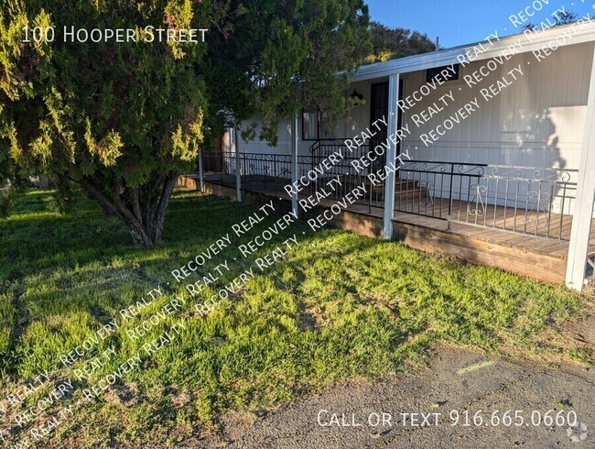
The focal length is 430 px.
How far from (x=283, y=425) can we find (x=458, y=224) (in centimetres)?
417

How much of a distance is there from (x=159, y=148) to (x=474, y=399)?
12.5ft

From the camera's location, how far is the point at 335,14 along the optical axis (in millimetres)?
5523

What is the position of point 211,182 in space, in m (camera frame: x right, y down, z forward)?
(-2.40, -1.17, 12.11)

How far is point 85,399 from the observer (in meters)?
2.72

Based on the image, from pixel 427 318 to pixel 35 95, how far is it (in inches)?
159

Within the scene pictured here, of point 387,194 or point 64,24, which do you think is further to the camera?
point 387,194

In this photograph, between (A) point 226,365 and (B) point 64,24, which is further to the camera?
(B) point 64,24

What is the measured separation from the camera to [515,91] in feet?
21.7

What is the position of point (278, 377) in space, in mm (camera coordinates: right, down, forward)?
(-127, 1039, 2928)

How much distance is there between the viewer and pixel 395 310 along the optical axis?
4059mm

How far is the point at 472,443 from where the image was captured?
237 cm

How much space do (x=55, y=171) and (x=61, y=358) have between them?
2.09 meters

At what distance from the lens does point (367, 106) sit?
9.02 metres

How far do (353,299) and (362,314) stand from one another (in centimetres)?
37

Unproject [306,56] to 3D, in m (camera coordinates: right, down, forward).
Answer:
(0.11, -2.12, 5.45)

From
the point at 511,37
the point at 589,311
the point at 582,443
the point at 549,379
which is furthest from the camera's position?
the point at 511,37

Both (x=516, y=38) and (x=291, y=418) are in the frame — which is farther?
(x=516, y=38)

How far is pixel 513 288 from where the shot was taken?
444cm

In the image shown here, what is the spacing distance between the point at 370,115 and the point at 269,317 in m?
6.23

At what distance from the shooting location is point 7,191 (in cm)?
499

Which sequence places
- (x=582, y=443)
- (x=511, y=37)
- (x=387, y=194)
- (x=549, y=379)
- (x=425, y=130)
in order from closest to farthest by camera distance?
(x=582, y=443) < (x=549, y=379) < (x=511, y=37) < (x=387, y=194) < (x=425, y=130)

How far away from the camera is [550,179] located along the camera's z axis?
6.36 m
